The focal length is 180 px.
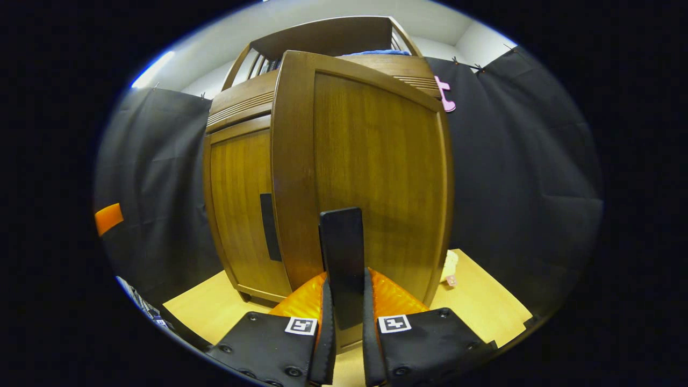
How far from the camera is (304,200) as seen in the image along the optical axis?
137mm

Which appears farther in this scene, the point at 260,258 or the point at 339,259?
the point at 260,258

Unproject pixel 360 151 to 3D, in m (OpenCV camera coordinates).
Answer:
(0.015, -0.051, 0.161)

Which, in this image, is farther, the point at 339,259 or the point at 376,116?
the point at 376,116

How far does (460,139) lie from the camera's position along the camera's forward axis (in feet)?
2.319

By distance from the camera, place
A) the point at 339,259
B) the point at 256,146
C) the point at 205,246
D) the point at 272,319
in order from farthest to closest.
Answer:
the point at 205,246 → the point at 256,146 → the point at 339,259 → the point at 272,319

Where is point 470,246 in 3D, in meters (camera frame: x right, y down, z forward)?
(0.716, 0.315, 0.756)

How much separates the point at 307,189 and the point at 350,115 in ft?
0.301

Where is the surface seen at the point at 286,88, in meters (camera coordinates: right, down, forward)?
(-0.050, -0.107, 0.114)

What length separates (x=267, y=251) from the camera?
344mm

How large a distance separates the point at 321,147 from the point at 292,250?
10.3cm

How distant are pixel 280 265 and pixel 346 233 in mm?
312

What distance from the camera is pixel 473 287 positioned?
422 millimetres

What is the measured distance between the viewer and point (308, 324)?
60 mm

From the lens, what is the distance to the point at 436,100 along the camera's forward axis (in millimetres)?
220

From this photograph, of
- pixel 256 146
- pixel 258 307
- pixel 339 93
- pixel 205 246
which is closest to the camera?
pixel 339 93

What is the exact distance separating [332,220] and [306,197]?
0.040 m

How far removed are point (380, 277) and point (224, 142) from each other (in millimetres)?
428

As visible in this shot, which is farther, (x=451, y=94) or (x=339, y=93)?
(x=451, y=94)

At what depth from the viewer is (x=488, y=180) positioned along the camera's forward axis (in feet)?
2.266

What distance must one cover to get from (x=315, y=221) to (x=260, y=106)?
0.324 m

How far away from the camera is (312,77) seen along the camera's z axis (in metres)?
0.125

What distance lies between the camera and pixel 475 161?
2.306 ft
